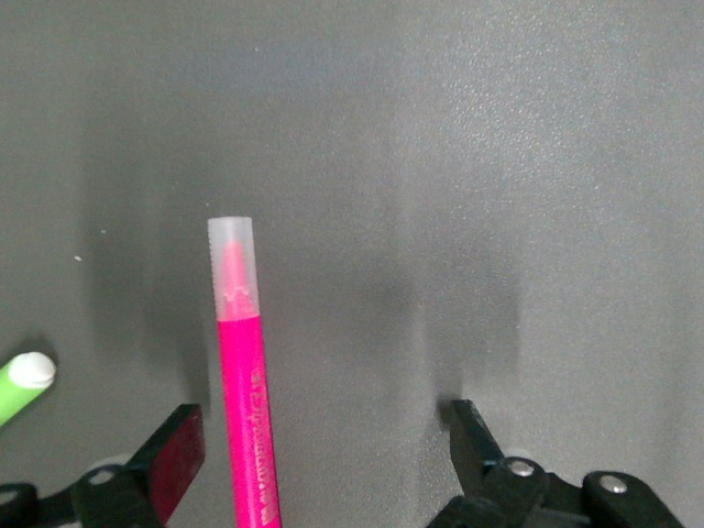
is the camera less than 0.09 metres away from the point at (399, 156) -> no
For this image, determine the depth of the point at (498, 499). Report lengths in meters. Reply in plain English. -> Seen from the camera, the point at (498, 499) lies at a depth of 0.093 metres.
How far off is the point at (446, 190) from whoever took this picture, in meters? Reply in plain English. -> The point at (446, 190) lies at roughly 0.149 metres from the camera.
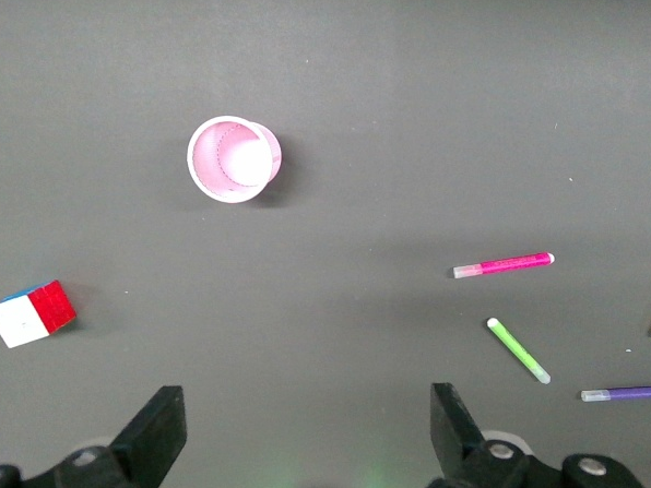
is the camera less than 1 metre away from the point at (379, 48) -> yes
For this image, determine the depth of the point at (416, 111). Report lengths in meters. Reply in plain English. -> Seen from the camera, the point at (416, 111) lies at a depth of 0.523 metres.
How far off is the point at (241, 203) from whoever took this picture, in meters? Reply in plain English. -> The point at (241, 203) lies at roughly 0.561 metres from the camera.
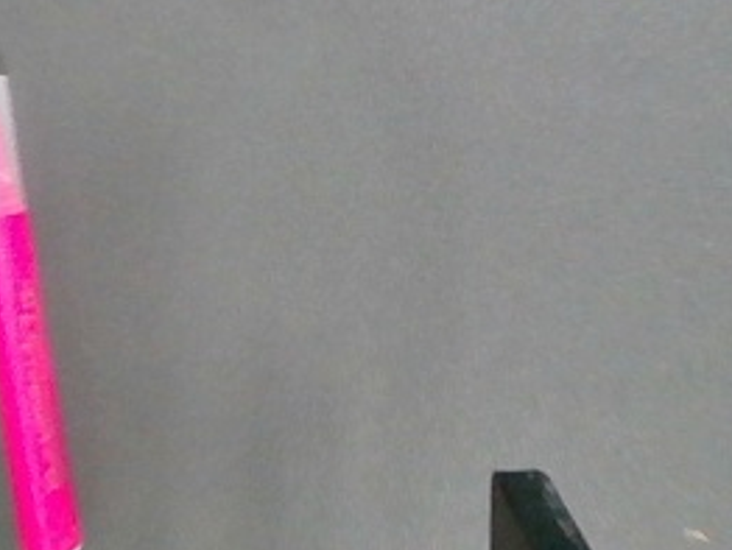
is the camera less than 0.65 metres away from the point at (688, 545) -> yes
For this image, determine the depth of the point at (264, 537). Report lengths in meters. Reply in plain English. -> Seen from the camera, the point at (264, 537) lies at a depth of 0.300 metres.
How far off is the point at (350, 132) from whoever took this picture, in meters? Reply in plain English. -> The point at (350, 132) lies at roughly 0.275 metres from the camera.
